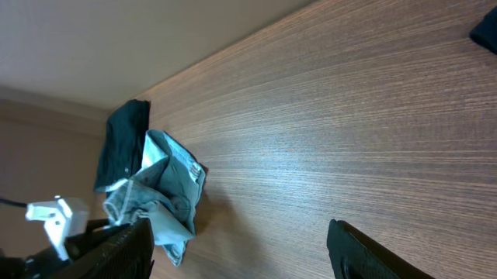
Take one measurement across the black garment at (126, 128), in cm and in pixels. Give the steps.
True size ~ 22.6 cm
Opposite edges: (116, 180), (132, 100)
Size in the image = sqrt((132 - 116)**2 + (180 - 100)**2) = 82 px
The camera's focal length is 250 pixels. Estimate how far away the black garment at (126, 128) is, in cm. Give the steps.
Distance from the camera = focal length * true size / size in the image = 250 * 22.6 / 82 = 68.9 cm
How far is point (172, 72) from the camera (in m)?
0.614
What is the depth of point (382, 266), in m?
0.061
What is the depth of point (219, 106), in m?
0.465
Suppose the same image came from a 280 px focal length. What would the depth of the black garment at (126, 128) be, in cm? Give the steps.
Distance from the camera = focal length * true size / size in the image = 280 * 22.6 / 82 = 77.2 cm
